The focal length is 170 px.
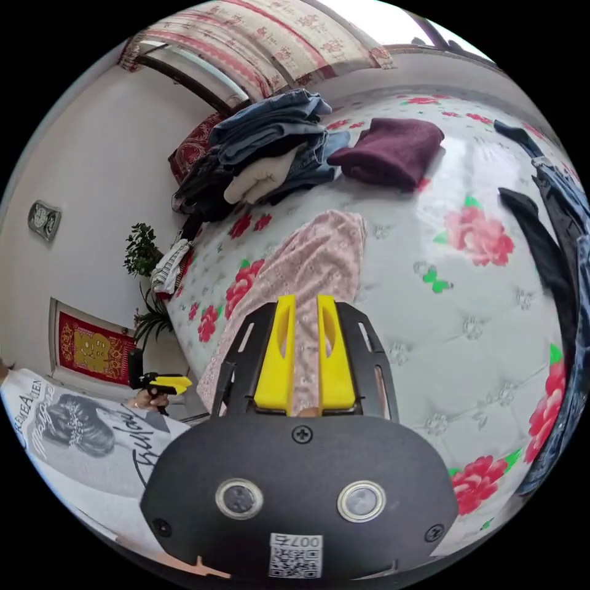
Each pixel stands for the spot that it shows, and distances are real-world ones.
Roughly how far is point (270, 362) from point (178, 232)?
190.8 cm

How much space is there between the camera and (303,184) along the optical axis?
480mm

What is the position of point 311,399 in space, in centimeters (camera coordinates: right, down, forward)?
(2.7, 15.7, 25.2)

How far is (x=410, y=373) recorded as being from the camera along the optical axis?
19.0 centimetres

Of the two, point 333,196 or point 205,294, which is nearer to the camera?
point 333,196

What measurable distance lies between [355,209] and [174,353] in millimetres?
2199

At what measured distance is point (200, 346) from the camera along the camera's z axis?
1.676 feet

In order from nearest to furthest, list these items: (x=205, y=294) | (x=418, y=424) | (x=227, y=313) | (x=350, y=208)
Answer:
(x=418, y=424) < (x=350, y=208) < (x=227, y=313) < (x=205, y=294)

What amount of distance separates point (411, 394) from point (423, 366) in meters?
0.040

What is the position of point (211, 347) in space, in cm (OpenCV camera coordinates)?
(-24.7, 13.7, 46.7)

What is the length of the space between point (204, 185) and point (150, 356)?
1.837 meters

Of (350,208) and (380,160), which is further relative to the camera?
(350,208)

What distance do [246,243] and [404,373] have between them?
579mm

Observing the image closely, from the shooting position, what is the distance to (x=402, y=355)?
0.670 feet

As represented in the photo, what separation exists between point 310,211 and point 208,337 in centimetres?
48.1

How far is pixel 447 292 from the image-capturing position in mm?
195

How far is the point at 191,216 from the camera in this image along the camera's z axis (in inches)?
46.78

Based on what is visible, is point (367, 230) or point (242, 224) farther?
point (242, 224)

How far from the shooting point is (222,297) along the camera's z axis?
1.737 ft

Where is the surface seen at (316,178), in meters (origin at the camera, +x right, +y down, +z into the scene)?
(0.067, -0.372, 0.447)

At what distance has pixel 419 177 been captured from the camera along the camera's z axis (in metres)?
0.254

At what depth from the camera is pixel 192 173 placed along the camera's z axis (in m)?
0.576

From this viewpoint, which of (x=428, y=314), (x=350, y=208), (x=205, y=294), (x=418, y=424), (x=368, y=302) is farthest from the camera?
(x=205, y=294)
